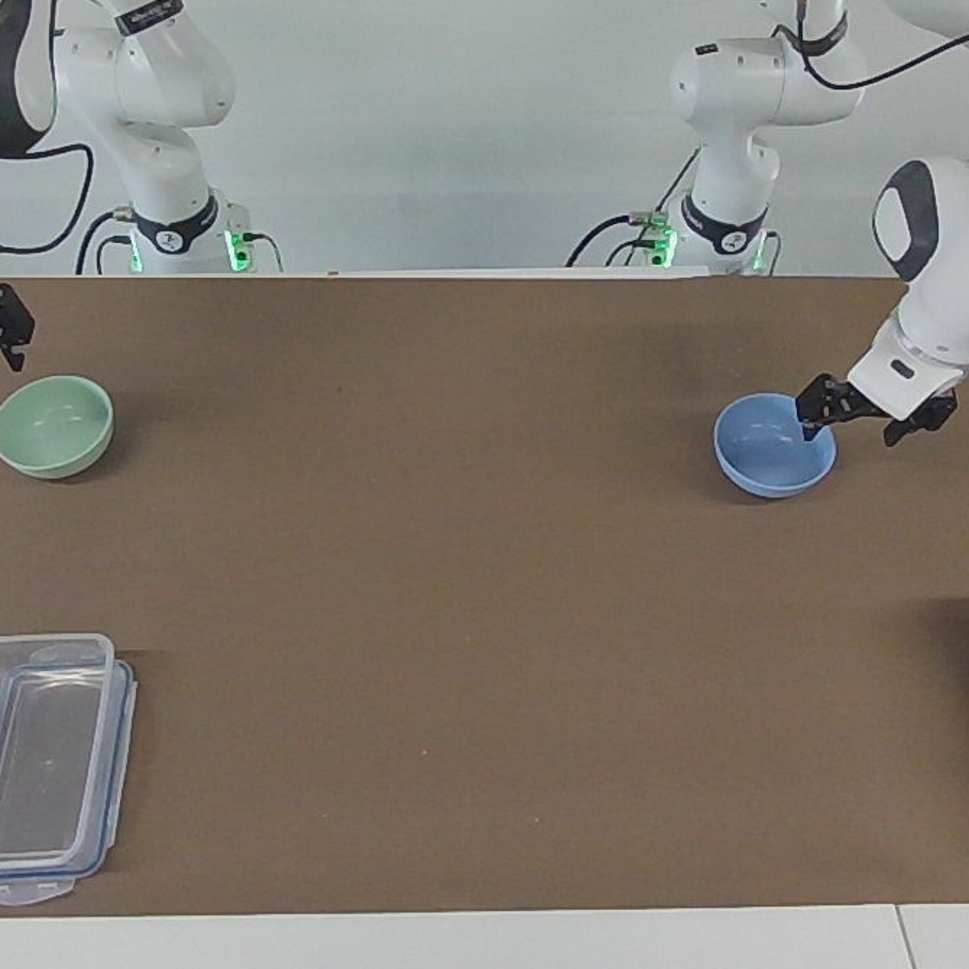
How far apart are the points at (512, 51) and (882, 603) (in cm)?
118.6
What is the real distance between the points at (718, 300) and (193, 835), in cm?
92.5
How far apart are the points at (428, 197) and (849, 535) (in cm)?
121.8
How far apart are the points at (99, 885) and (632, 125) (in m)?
1.583
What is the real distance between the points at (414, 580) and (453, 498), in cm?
11.6
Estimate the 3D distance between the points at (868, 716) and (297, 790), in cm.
57.1
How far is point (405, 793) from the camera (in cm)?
84.4
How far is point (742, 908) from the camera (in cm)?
78.7
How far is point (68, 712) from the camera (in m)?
0.879
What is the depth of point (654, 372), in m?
1.155
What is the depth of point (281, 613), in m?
0.948
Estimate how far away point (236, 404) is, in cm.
111.0
